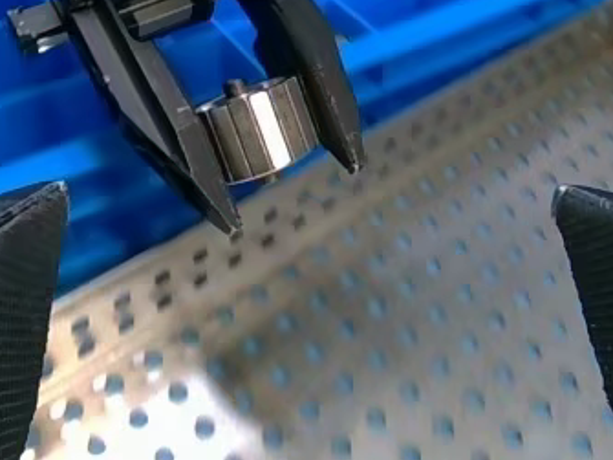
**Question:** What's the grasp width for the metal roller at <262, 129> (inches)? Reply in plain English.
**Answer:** The estimated width of the metal roller at <262, 129> is 1.1 in.

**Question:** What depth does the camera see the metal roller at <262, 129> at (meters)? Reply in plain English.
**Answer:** The depth of the metal roller at <262, 129> is 0.200 m.

